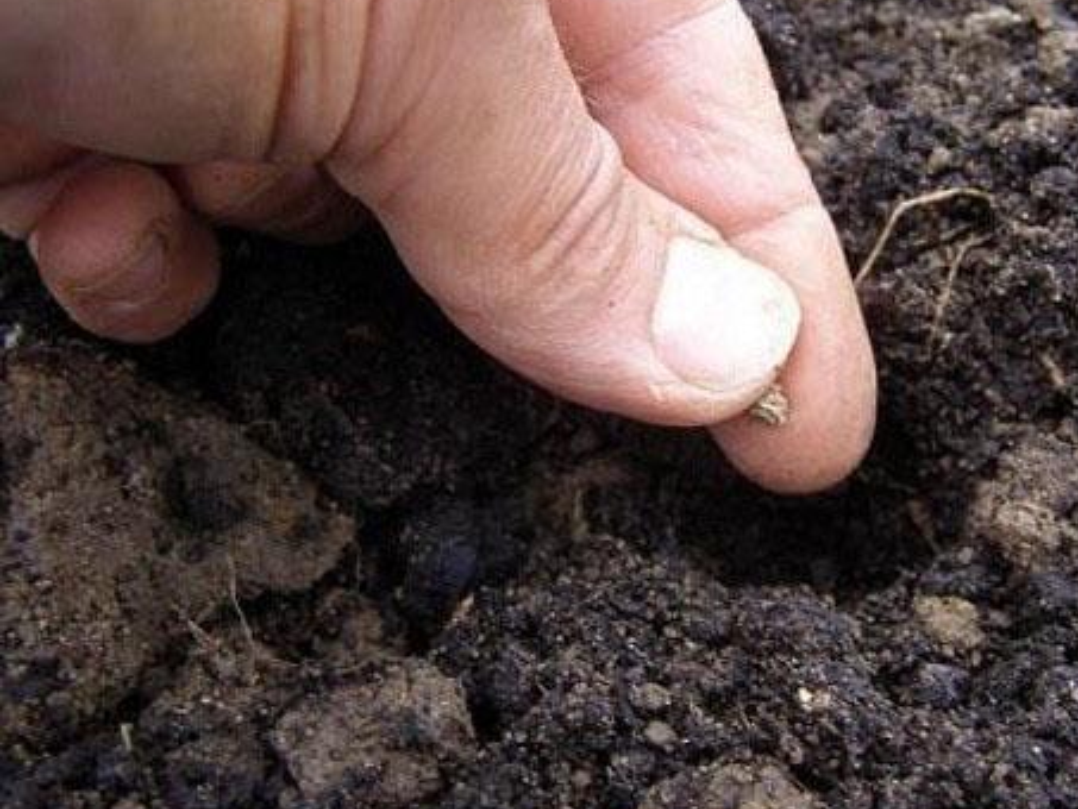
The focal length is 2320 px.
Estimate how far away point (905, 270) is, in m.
0.28
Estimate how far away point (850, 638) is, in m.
0.25
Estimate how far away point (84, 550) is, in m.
0.25
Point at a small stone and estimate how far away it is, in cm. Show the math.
Position in the image: (377, 736)
Endpoints: (284, 757), (467, 712)
Size in the image = √((467 − 284)² + (757 − 712)²) = 188 px
Real size ≈ 1.9 cm
Distance = focal length × real size ÷ size in the image = 2320 × 1.9 ÷ 188 = 23.4 cm
